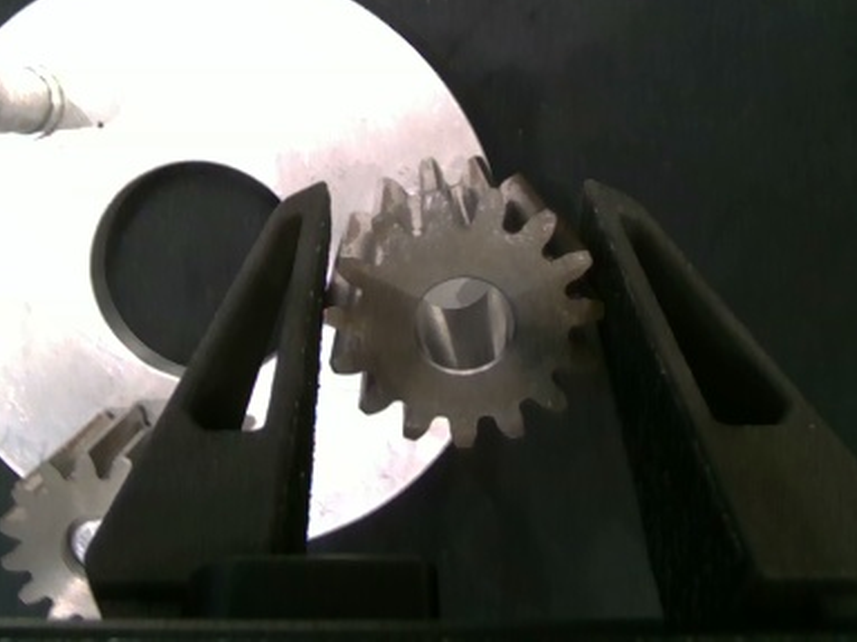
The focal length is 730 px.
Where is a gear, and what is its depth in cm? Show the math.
Location: (437, 327)
Opposite edges: (338, 256), (571, 349)
Size in the image = √((571 − 338)² + (349 − 256)²) = 251 px
Real size ≈ 3.6 cm
Distance = focal length × real size ÷ size in the image = 730 × 3.6 ÷ 251 = 10.5 cm
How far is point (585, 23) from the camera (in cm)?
16.0
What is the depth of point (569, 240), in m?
0.11
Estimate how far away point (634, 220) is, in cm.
10.3
